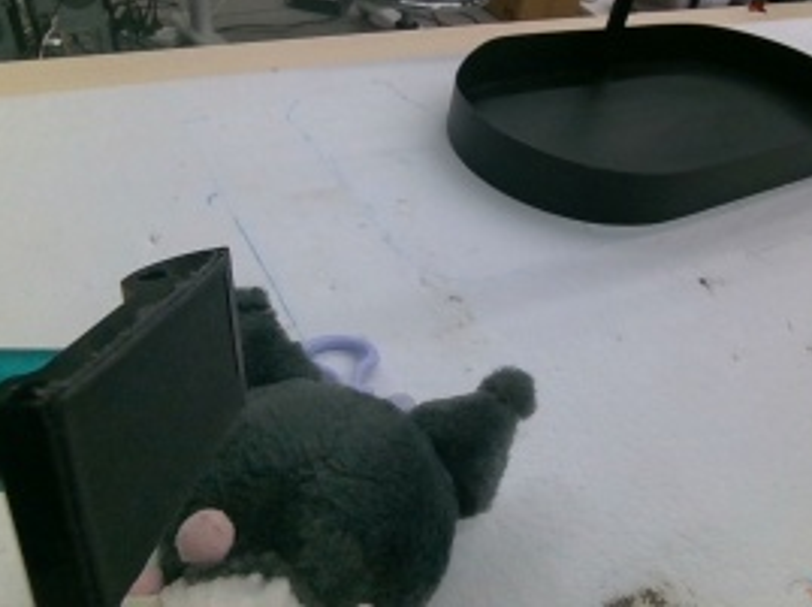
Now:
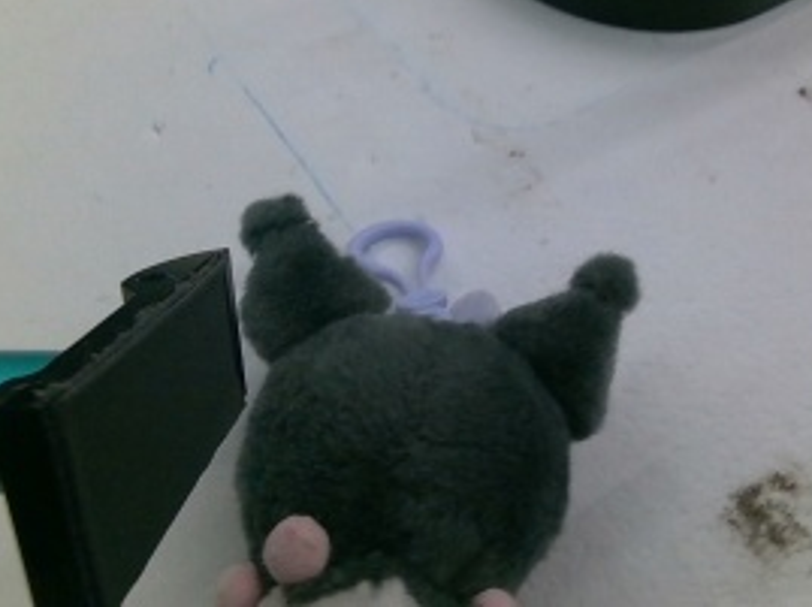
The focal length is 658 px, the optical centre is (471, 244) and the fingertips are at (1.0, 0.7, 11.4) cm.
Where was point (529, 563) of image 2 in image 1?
[405, 599]
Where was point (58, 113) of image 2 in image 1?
[71, 216]
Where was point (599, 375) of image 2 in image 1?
[490, 460]
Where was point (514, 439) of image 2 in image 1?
[405, 482]
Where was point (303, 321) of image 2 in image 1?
[248, 380]
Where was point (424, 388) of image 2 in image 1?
[337, 431]
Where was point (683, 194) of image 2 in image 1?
[593, 347]
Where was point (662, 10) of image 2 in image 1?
[593, 205]
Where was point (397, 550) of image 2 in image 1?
[289, 555]
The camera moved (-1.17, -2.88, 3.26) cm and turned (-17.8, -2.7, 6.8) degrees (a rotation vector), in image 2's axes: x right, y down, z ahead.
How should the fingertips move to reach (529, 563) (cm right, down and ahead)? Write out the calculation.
Same point in image 1: (405, 599)
Lens distortion: small
Corrected for the turn = (405, 599) rotated by (17.8, 2.7, -6.8) degrees = (468, 369)
Disparity in y = 369 - 563 = -194 px
Pixels from centre = 369 - 244 = 125 px
Depth = (focal length × move down - pixels from centre × move ahead) / disparity = (658 × (-2.88) - 125 × 3.26) / (-194) = (-1895.04 - 407.5) / (-194) = -2302.54 / (-194) = 11.9 cm
Right of the camera = (x - centre x) × depth / focal length = (529 - 471) × 11.9 / 658 = 1.0 cm
Down from the camera = (y - centre y) × depth / focal length = (563 - 244) × 11.9 / 658 = 5.8 cm
From the fingertips = (right, down, depth) - fingertips = (1.0, 5.8, 11.9) - (1.0, 0.7, 11.4) = (0.0, 5.1, 0.5) cm
Between the fingers? no
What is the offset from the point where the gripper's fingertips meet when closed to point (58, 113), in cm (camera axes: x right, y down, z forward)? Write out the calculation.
Same point in image 1: (71, 216)
Lens distortion: small
Corrected for the turn = (71, 216) rotated by (17.8, 2.7, -6.8) degrees = (80, 55)
Disparity in y = 55 - 113 = -58 px
Pixels from centre = 55 - 244 = -189 px
Depth = (focal length × move down - pixels from centre × move ahead) / disparity = (658 × (-2.88) - (-189) × 3.26) / (-58) = (-1895.04 - (-616.14)) / (-58) = -1278.9 / (-58) = 22.1 cm
Right of the camera ≈ -14.0 cm
Down from the camera ≈ -4.5 cm
From the fingertips = (right, down, depth) - fingertips = (-14.0, -4.5, 22.1) - (1.0, 0.7, 11.4) = (-15.0, -5.2, 10.7) cm
Between the fingers? no
